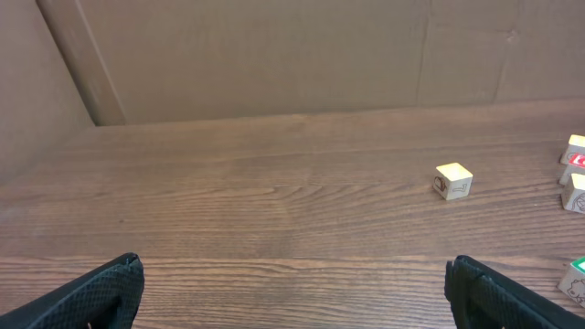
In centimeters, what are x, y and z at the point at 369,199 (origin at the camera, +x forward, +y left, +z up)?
(36.8, -9.4, -4.2)

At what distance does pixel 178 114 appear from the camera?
0.678 m

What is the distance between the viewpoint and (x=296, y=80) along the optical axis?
597 mm

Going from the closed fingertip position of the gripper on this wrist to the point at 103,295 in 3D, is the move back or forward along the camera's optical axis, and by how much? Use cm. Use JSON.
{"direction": "back", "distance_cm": 1.9}

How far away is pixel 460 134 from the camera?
479 millimetres

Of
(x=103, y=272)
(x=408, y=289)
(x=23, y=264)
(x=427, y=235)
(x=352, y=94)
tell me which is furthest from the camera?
(x=352, y=94)

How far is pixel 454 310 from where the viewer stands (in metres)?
0.090

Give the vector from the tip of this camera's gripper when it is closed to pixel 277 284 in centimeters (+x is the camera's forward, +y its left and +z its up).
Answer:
(18.5, 1.4, -7.9)

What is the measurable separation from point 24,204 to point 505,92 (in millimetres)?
841

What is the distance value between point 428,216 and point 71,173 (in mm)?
563

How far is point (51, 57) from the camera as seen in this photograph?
24.72 inches

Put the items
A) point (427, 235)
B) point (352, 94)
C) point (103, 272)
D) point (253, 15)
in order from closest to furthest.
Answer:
1. point (103, 272)
2. point (427, 235)
3. point (253, 15)
4. point (352, 94)

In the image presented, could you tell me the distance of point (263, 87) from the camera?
613 mm

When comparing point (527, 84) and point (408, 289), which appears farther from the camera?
point (527, 84)

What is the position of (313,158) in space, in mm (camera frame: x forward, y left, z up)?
(463, -32, 11)

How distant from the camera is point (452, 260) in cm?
28.3

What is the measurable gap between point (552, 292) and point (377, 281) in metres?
0.141

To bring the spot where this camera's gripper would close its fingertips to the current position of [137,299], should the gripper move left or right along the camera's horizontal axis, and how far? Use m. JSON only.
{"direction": "left", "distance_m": 0.048}

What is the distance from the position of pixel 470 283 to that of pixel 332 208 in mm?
281

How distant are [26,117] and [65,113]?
0.092 metres

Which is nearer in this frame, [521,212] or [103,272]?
[103,272]

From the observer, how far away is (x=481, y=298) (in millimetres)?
77

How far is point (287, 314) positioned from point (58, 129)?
2.179 feet

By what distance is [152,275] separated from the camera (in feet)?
0.998

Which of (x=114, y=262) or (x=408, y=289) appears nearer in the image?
(x=114, y=262)

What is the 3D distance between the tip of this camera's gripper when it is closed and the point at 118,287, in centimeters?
5.0

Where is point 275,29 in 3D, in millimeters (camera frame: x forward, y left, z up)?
(551, 34, 253)
